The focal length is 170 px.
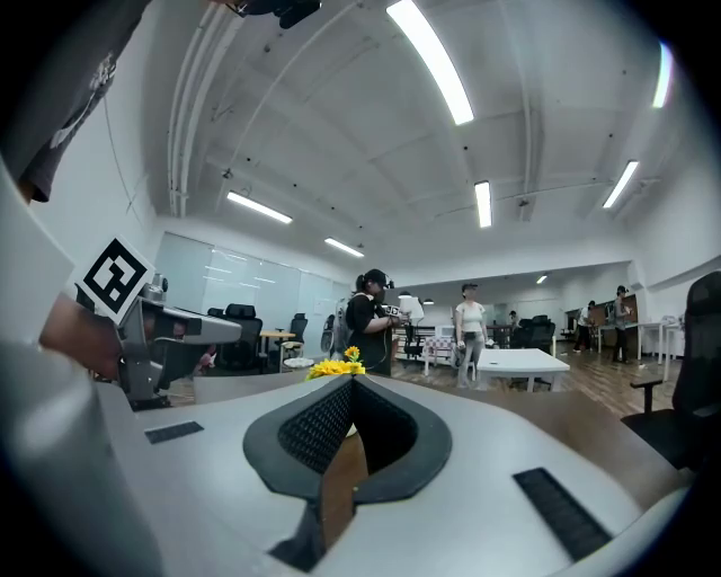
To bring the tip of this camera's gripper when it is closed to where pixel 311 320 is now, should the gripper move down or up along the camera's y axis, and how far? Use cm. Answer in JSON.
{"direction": "down", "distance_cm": 83.0}

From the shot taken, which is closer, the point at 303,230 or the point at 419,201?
the point at 419,201

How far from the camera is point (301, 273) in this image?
179.87 inches

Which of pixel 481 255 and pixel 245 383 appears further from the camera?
pixel 481 255

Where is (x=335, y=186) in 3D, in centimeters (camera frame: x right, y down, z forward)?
(-49.4, -220.2, 327.7)

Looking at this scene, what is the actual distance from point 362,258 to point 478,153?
4.640m

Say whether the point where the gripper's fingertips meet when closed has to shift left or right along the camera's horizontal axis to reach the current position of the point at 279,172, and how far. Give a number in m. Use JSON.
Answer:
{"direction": "left", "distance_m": 1.562}

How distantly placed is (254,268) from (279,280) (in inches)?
27.85

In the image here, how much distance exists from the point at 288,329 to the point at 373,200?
381.0 centimetres

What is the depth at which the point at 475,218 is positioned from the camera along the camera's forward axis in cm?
372.2

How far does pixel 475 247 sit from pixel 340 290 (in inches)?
166.54

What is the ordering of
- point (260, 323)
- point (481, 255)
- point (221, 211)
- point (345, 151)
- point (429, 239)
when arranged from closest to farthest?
1. point (260, 323)
2. point (345, 151)
3. point (221, 211)
4. point (481, 255)
5. point (429, 239)

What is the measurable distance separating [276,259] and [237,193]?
1999mm

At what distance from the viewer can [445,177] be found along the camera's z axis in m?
2.741

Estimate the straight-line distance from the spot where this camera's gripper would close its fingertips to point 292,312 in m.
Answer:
4.552

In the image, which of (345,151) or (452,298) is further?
(452,298)

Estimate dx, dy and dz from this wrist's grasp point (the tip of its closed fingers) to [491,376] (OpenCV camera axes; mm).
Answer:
(880, 518, 765)

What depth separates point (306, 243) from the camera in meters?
4.728

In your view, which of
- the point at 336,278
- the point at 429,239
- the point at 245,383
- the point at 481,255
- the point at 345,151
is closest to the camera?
the point at 245,383

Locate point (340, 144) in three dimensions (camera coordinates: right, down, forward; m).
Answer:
(-0.290, -2.400, 2.302)

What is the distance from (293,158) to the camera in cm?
252.7

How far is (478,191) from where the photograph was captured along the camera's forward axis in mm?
1918

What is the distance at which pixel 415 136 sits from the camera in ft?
6.715

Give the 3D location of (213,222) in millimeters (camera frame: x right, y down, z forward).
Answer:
(-3116, -1449, 2861)

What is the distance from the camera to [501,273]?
336.3cm

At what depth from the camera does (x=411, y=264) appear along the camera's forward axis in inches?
195.37

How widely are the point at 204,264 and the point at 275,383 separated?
11.646 ft
